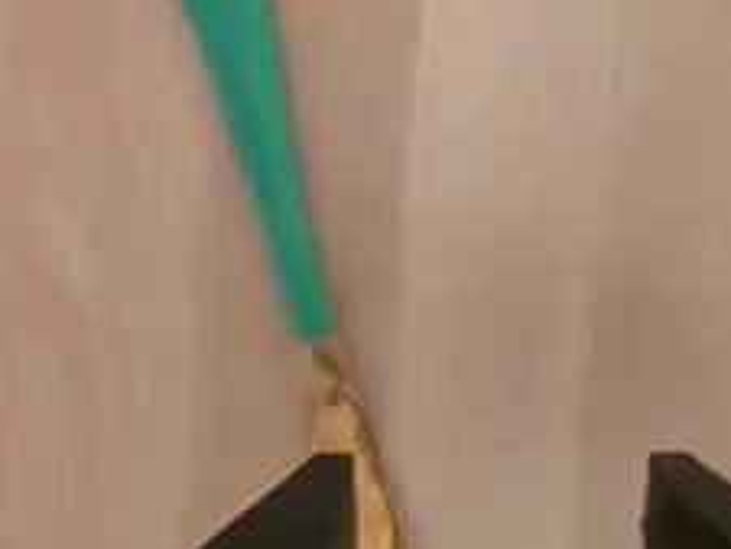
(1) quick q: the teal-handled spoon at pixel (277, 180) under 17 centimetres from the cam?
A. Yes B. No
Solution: B. No
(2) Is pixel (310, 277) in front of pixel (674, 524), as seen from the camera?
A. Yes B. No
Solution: B. No
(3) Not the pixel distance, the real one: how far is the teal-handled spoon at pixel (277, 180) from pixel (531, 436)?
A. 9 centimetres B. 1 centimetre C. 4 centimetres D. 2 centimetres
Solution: A. 9 centimetres
